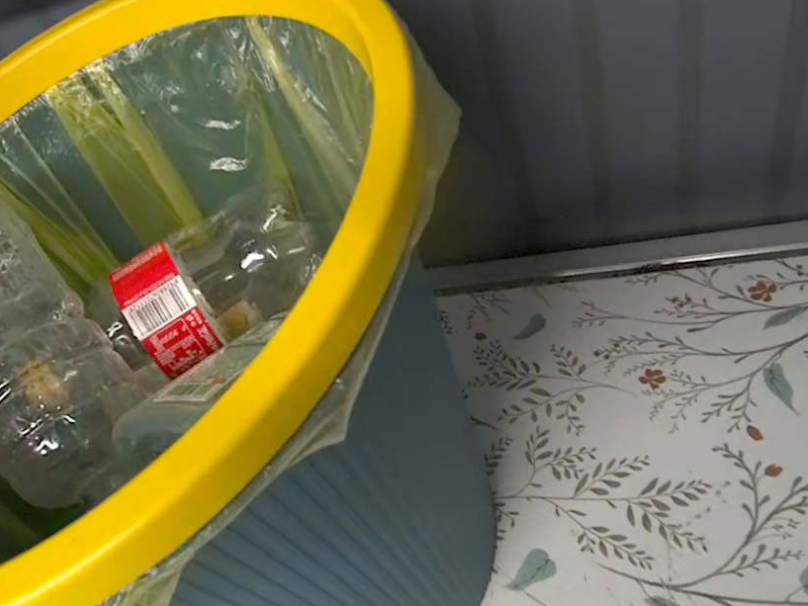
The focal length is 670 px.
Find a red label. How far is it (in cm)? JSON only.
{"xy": [166, 311], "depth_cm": 31.4}
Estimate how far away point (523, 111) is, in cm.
44.9
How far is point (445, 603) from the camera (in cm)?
34.7
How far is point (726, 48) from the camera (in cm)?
39.2
